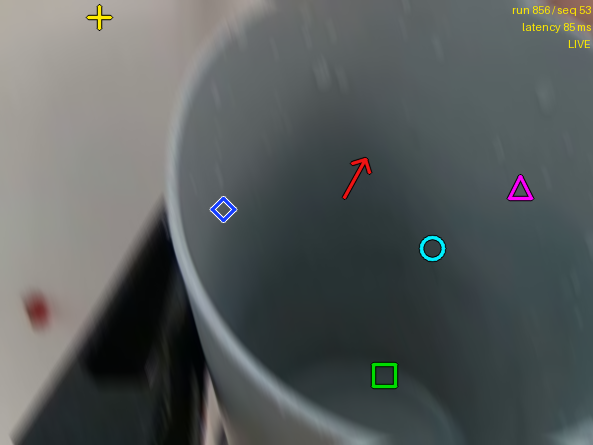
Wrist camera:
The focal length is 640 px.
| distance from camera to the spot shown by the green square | 193 millimetres |
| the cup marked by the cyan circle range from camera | 152 millimetres |
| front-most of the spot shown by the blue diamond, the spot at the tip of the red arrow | the spot shown by the blue diamond |
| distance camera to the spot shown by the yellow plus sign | 145 millimetres |
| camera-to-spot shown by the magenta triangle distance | 125 millimetres |
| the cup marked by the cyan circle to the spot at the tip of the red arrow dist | 29 millimetres |
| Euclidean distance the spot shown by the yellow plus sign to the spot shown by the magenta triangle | 99 millimetres |
